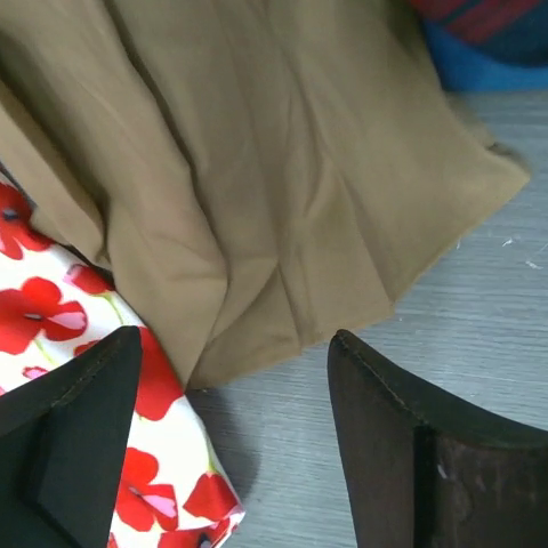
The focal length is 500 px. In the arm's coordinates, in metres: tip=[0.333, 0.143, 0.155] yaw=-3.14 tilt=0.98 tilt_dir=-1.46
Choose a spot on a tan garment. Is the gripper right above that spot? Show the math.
Tan garment: at (231, 139)
Going straight down, the gripper lands at: (272, 335)
Offset right in the image ≈ -0.019 m
Offset up in the image ≈ 0.104 m
Image right, in the arm's axes = (cos(yaw), sin(yaw)) = (cos(-3.14), sin(-3.14)) = (-1.000, -0.002)
Image up, in the arm's axes = (-sin(yaw), cos(yaw)) = (0.002, -1.000)
Move = offset right × image right + offset up × image up = -0.019 × (-1.000, -0.002) + 0.104 × (0.002, -1.000) = (0.019, -0.104) m
Target = tip + move = (0.333, 0.143) + (0.019, -0.104) = (0.352, 0.039) m
Distance to move = √(0.019² + (-0.104)²) = 0.106 m
Lined up (within 0.02 m)? 0.106 ≥ 0.02, so no
